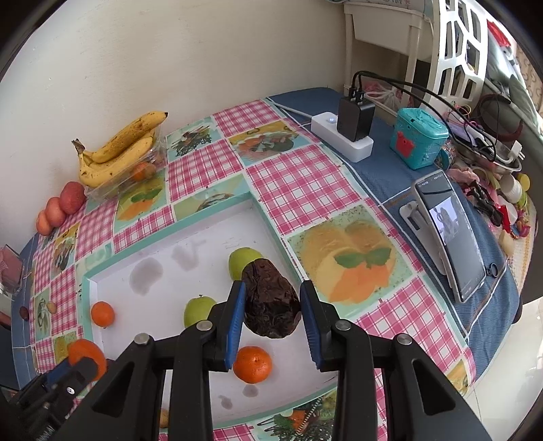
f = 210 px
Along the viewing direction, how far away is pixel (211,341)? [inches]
Its depth is about 2.8 in.
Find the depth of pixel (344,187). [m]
It's about 0.273 m away.
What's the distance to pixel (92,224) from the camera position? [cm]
It's 30.3 cm away.
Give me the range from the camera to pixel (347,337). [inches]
I'd say 2.7 in.
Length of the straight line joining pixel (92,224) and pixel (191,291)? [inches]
I'd say 11.4 in.
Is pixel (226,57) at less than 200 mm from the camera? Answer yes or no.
no
